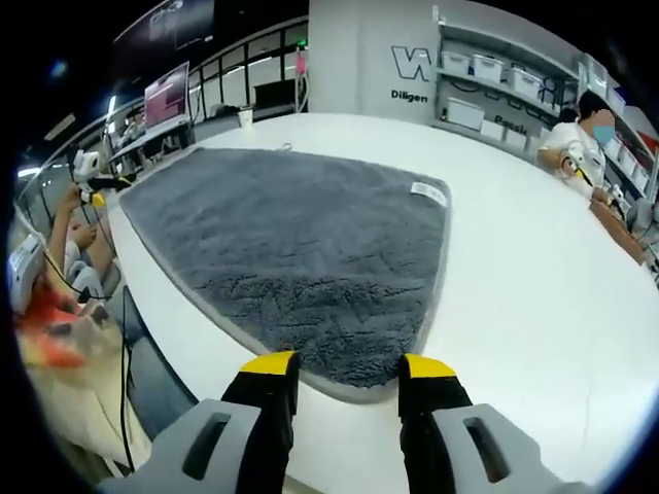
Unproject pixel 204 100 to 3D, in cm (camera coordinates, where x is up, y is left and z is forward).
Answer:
(423.1, 370.4, 386.3)

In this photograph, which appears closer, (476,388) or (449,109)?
(476,388)

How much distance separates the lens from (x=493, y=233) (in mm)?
225

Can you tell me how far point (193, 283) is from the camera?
6.27 inches

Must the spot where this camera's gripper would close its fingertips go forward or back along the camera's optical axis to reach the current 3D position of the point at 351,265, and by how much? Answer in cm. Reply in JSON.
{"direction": "forward", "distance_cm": 4.7}

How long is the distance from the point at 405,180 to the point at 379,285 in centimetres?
20.9

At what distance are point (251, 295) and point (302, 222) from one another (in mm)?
95

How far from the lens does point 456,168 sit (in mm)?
401

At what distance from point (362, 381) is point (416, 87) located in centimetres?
287.7

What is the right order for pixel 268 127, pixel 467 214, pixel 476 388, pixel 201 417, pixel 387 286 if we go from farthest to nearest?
pixel 268 127, pixel 467 214, pixel 387 286, pixel 476 388, pixel 201 417

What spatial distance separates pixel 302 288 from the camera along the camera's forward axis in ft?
0.52

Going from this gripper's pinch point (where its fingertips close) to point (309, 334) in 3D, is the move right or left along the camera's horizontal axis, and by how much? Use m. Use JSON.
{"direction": "left", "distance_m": 0.032}

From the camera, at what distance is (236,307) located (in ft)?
0.48

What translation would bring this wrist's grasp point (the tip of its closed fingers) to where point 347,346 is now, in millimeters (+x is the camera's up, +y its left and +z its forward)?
(0, 7, -1)

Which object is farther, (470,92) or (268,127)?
(470,92)

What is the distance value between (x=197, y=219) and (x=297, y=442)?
262 mm

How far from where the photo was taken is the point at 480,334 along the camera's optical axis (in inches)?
5.16

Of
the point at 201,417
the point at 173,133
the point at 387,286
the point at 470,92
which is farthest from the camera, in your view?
the point at 470,92

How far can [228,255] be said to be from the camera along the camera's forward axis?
0.599 ft

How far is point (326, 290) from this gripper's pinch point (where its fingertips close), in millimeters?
47

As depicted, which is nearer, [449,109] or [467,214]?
[467,214]

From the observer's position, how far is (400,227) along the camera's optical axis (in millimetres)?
214

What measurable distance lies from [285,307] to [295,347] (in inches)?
1.23

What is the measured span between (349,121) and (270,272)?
84.4 centimetres

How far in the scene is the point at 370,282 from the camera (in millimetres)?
162

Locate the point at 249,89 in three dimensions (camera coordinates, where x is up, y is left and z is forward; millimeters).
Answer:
(3514, 1921, 3259)

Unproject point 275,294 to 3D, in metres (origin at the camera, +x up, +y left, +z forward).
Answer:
(-0.028, 0.048, 0.153)
